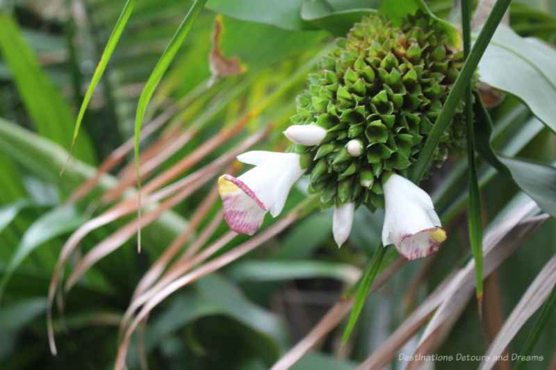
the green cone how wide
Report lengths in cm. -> 8.4cm.
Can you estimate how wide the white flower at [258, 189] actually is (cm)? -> 3.2cm.
